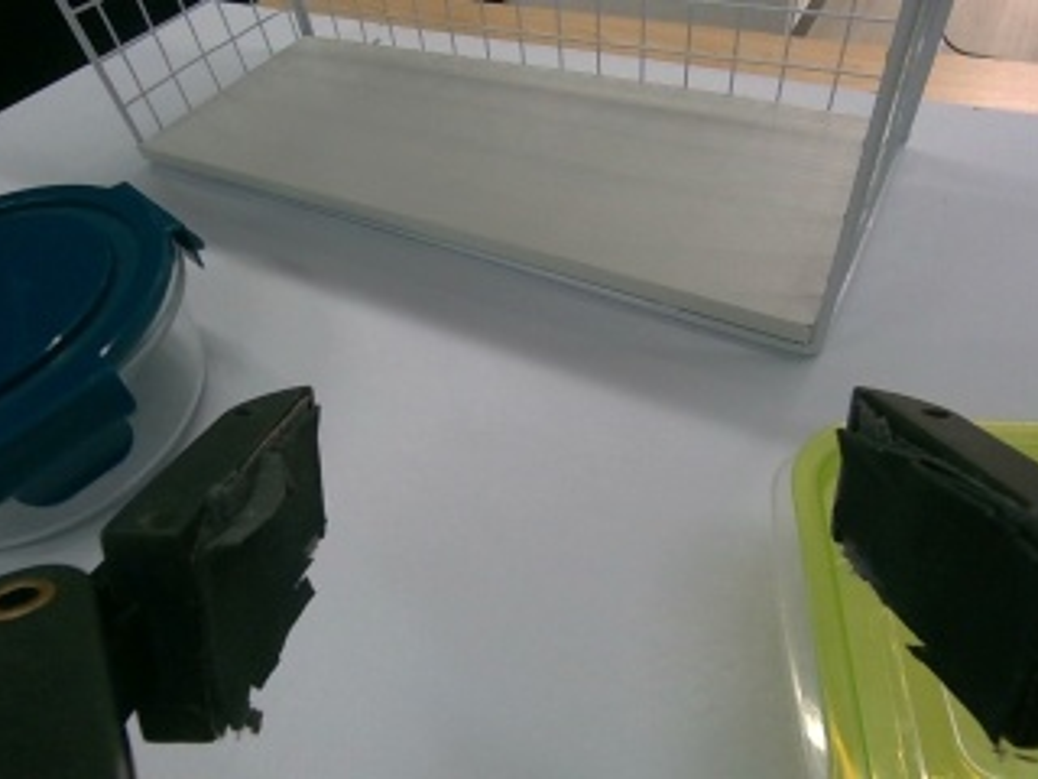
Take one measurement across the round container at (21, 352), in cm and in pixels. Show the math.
Actual size ~ 13.7 cm
Edge pixels: (17, 193), (17, 543)
Apparent size = 543 - 193 = 350 px
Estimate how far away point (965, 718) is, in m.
0.183
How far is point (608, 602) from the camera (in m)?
0.219
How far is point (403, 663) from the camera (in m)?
0.213
